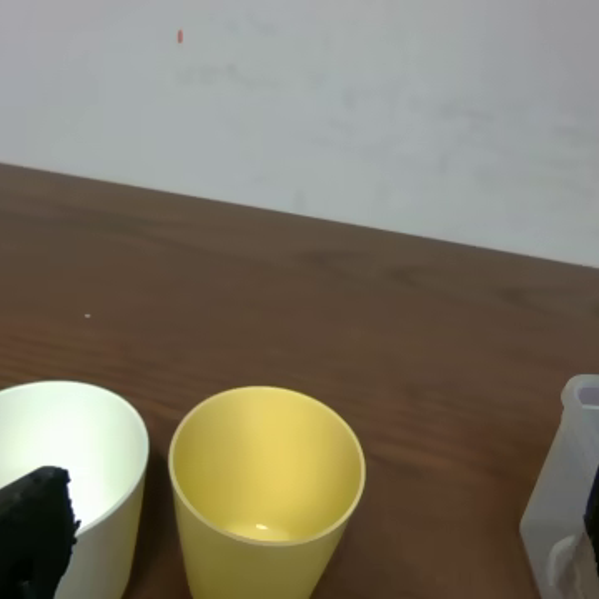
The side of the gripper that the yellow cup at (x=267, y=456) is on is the left.
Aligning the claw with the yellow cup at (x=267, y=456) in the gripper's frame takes 2.4 cm left and 10.2 cm down.
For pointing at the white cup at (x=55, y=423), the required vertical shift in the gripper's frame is down.
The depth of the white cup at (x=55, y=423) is 22.8 cm.
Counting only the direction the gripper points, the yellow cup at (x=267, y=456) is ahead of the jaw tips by 12.1 cm.
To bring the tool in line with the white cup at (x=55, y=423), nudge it left.
